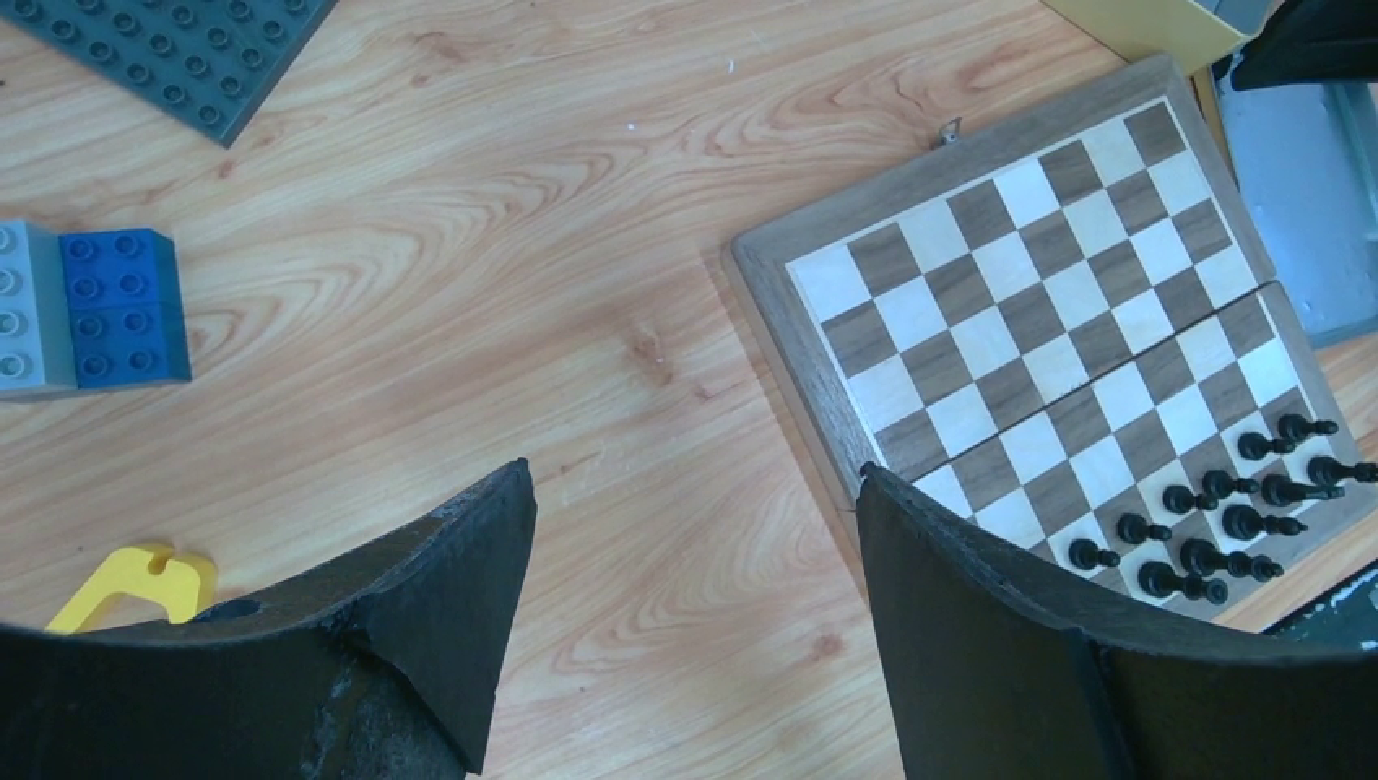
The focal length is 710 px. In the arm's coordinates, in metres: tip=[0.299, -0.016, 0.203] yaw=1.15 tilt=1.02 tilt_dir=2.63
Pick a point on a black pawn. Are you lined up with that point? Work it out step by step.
Black pawn: pixel (1136, 528)
Where the gripper would land if it went straight down: (630, 479)
Gap right in the image ≈ 0.259 m
Gap up in the image ≈ -0.021 m
Image right, in the arm's axes = (cos(yaw), sin(yaw)) = (cos(1.15), sin(1.15)) = (0.408, 0.913)
Image up, in the arm's axes = (-sin(yaw), cos(yaw)) = (-0.913, 0.408)
Move = gap right × image right + gap up × image up = 0.259 × (0.408, 0.913) + (-0.021) × (-0.913, 0.408) = (0.125, 0.228) m
Goal = tip + move = (0.299, -0.016) + (0.125, 0.228) = (0.424, 0.212) m
Length of the move = √(0.125² + 0.228²) = 0.260 m
Lined up (within 0.02 m)? 0.260 ≥ 0.02, so no
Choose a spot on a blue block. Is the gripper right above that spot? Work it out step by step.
Blue block: pixel (127, 337)
Where the gripper would land if it went straight down: (630, 479)
Gap right in the image ≈ -0.209 m
Gap up in the image ≈ 0.054 m
Image right, in the arm's axes = (cos(yaw), sin(yaw)) = (cos(1.15), sin(1.15)) = (0.408, 0.913)
Image up, in the arm's axes = (-sin(yaw), cos(yaw)) = (-0.913, 0.408)
Move = gap right × image right + gap up × image up = -0.209 × (0.408, 0.913) + 0.054 × (-0.913, 0.408) = (-0.135, -0.169) m
Goal = tip + move = (0.299, -0.016) + (-0.135, -0.169) = (0.164, -0.185) m
Length of the move = √((-0.135)² + (-0.169)²) = 0.216 m
Lined up (within 0.02 m)? 0.216 ≥ 0.02, so no
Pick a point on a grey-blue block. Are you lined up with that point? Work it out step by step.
Grey-blue block: pixel (199, 56)
Where the gripper would land if it went straight down: (630, 479)
Gap right in the image ≈ -0.198 m
Gap up in the image ≈ 0.182 m
Image right, in the arm's axes = (cos(yaw), sin(yaw)) = (cos(1.15), sin(1.15)) = (0.408, 0.913)
Image up, in the arm's axes = (-sin(yaw), cos(yaw)) = (-0.913, 0.408)
Move = gap right × image right + gap up × image up = -0.198 × (0.408, 0.913) + 0.182 × (-0.913, 0.408) = (-0.247, -0.107) m
Goal = tip + move = (0.299, -0.016) + (-0.247, -0.107) = (0.052, -0.123) m
Length of the move = √((-0.247)² + (-0.107)²) = 0.269 m
Lined up (within 0.02 m)? 0.269 ≥ 0.02, so no
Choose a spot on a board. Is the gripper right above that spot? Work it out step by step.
Board: pixel (1026, 317)
Where the gripper would land if it went straight down: (630, 479)
Gap right in the image ≈ 0.199 m
Gap up in the image ≈ 0.087 m
Image right, in the arm's axes = (cos(yaw), sin(yaw)) = (cos(1.15), sin(1.15)) = (0.408, 0.913)
Image up, in the arm's axes = (-sin(yaw), cos(yaw)) = (-0.913, 0.408)
Move = gap right × image right + gap up × image up = 0.199 × (0.408, 0.913) + 0.087 × (-0.913, 0.408) = (0.002, 0.217) m
Goal = tip + move = (0.299, -0.016) + (0.002, 0.217) = (0.301, 0.201) m
Length of the move = √(0.002² + 0.217²) = 0.217 m
Lined up (within 0.02 m)? 0.217 ≥ 0.02, so no
